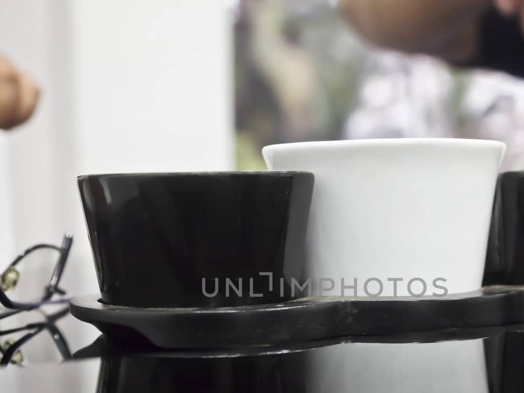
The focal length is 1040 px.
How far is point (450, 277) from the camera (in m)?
0.383
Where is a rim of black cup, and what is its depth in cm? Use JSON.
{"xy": [203, 173], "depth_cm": 33.2}
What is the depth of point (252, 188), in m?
0.339
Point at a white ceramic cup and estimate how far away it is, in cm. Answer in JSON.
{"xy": [396, 213], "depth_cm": 36.8}
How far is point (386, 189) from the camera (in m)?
0.367
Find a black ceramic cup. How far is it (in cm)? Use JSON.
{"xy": [197, 236], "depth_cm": 33.8}
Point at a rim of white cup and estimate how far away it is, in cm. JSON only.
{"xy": [389, 142], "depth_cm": 36.2}
